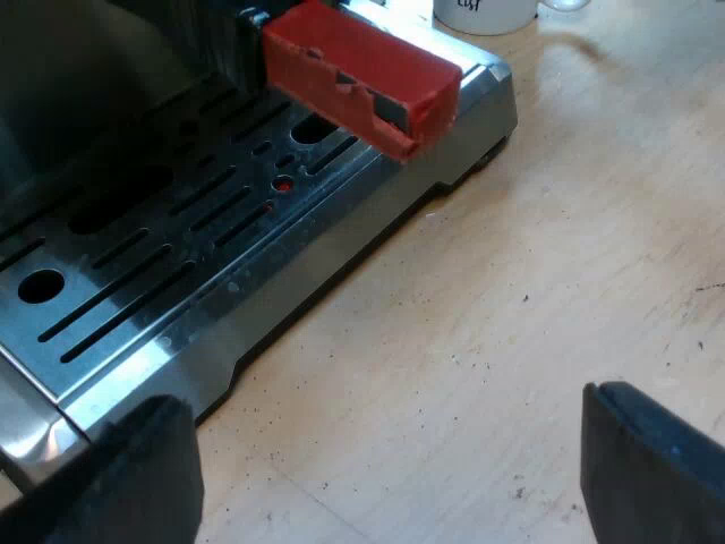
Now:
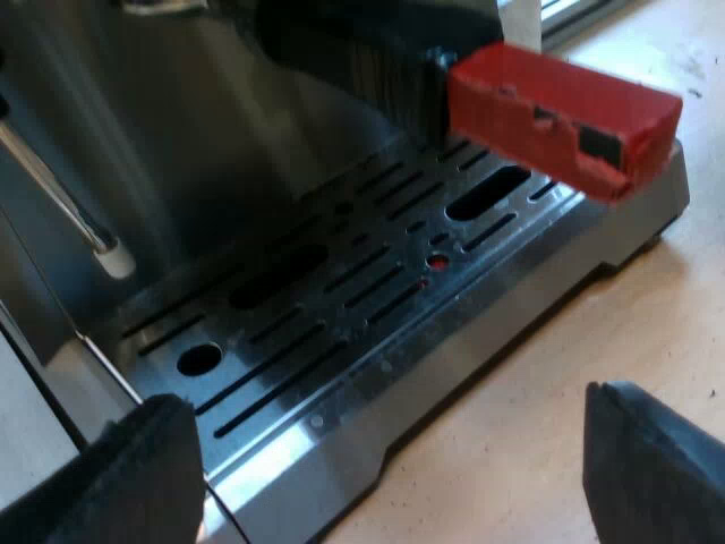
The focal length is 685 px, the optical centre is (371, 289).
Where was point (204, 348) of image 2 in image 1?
[46, 274]
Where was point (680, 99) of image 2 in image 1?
[458, 70]
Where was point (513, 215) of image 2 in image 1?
[356, 139]
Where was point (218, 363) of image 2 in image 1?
[61, 289]
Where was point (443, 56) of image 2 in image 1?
[256, 16]
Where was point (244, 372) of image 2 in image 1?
[89, 297]
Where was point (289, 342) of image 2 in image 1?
[136, 266]
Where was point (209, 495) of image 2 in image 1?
[58, 419]
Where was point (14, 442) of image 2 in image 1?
out of view
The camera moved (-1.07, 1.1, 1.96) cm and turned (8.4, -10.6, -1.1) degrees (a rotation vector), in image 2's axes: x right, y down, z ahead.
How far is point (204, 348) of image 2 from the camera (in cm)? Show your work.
In image 1: (46, 274)
Lens distortion: small
With the camera's turn undone = (46, 274) rotated by (-8.4, 10.6, 1.1) degrees = (188, 368)
Shift in y = 368 - 348 = 20 px
Pixels from centre = 368 - 289 = 79 px
Depth = (focal length × move down - pixels from centre × move ahead) / shift = (685 × 1.1 - 79 × 1.96) / 20 = (753.5 - 154.84) / 20 = 598.66 / 20 = 29.9 cm
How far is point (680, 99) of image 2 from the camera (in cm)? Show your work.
In image 1: (458, 70)
Lens distortion: small
With the camera's turn undone = (458, 70) rotated by (-8.4, 10.6, 1.1) degrees = (589, 173)
Shift in x = 589 - 680 = -91 px
Pixels from centre = 589 - 371 = 218 px
Depth = (focal length × move right - pixels from centre × move ahead) / shift = (685 × (-1.07) - 218 × 1.96) / (-91) = (-732.95 - 427.28) / (-91) = -1160.23 / (-91) = 12.7 cm
